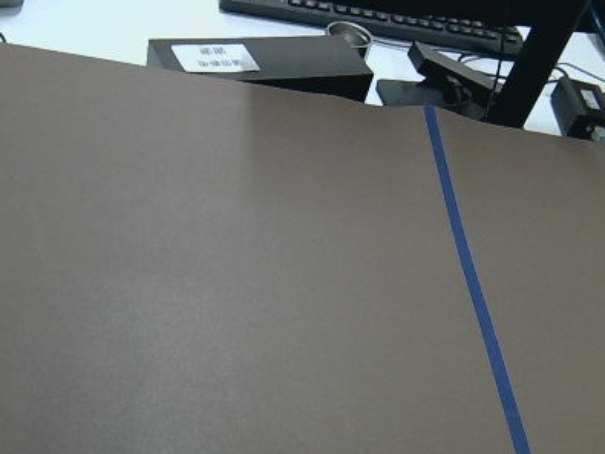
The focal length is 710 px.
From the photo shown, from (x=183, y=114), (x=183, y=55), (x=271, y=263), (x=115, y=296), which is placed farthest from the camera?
(x=183, y=55)

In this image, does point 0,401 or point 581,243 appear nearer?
point 0,401

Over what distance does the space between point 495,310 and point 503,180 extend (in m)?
0.156

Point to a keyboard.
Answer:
(398, 25)

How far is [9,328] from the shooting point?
1.280 ft

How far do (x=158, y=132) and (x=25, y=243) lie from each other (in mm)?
152

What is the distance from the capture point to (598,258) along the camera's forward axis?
0.565m

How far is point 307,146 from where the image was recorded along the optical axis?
1.906ft

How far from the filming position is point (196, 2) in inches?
36.35

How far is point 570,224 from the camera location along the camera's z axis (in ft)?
1.935

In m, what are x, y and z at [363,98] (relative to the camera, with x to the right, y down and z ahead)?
(0.065, -0.137, 0.773)

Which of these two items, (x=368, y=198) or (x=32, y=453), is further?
(x=368, y=198)

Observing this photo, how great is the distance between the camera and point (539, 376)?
461 millimetres

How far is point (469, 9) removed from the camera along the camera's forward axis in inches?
29.66

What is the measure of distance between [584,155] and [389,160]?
0.673ft

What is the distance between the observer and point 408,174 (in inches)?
23.06

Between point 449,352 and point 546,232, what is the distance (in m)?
0.171

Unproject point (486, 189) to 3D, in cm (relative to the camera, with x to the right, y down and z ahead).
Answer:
(15.2, -3.1, 59.7)
